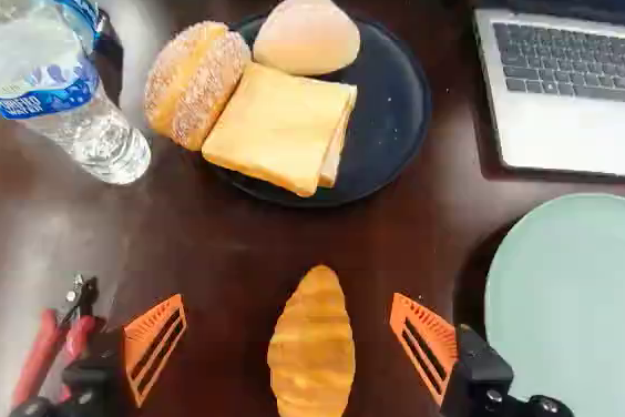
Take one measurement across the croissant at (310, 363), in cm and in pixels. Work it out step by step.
Physical size: about 6.4 cm
Edges: (268, 363), (354, 363)
Size in pixels = 354 - 268 = 86 px
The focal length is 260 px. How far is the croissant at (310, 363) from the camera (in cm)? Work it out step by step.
Distance = focal length * physical size / size in pixels = 260 * 6.4 / 86 = 19.3 cm
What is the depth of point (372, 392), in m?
0.218
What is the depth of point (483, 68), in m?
0.288
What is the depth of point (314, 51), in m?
0.259
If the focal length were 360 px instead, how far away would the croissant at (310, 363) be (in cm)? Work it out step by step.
Distance = focal length * physical size / size in pixels = 360 * 6.4 / 86 = 26.8 cm
